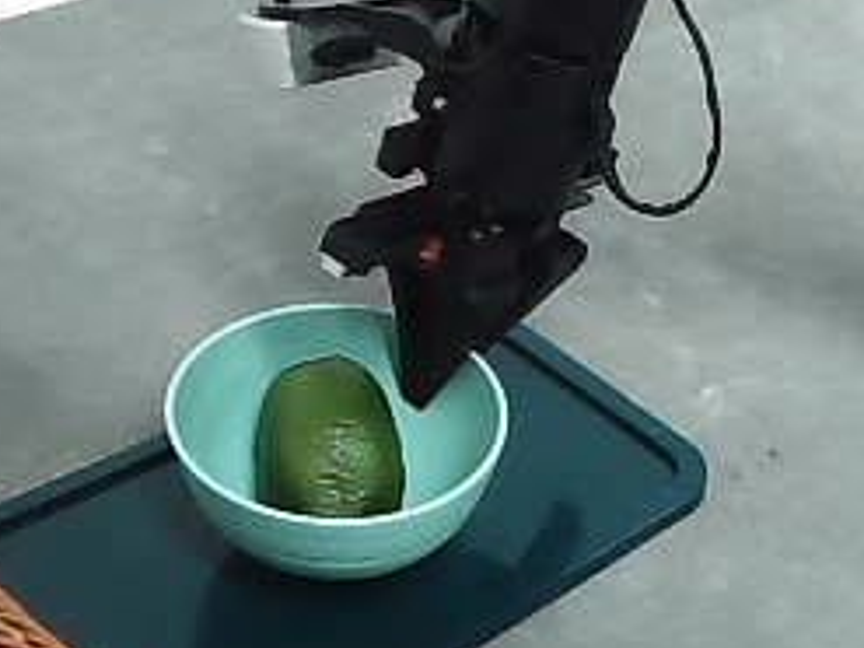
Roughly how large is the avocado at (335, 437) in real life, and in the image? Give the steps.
Physical size ≈ 5.2 cm
Edge pixels: (257, 437), (397, 437)
Size in the image = 397 − 257 = 140 px
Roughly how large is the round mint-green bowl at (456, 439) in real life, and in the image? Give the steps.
Physical size ≈ 12.0 cm
Edge pixels: (181, 367), (474, 508)
Size in the image = √((474 − 181)² + (508 − 367)²) = 325 px
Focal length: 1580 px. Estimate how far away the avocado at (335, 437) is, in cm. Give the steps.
Depth = focal length × physical size ÷ size in the image = 1580 × 5.2 ÷ 140 = 58.7 cm
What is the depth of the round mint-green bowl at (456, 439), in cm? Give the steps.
Depth = focal length × physical size ÷ size in the image = 1580 × 12.0 ÷ 325 = 58.3 cm
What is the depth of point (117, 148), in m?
0.806
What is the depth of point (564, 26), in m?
0.503
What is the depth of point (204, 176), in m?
0.793
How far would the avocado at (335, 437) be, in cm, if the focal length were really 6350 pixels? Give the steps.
Depth = focal length × physical size ÷ size in the image = 6350 × 5.2 ÷ 140 = 235.9 cm
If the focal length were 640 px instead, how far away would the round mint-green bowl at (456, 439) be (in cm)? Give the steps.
Depth = focal length × physical size ÷ size in the image = 640 × 12.0 ÷ 325 = 23.6 cm
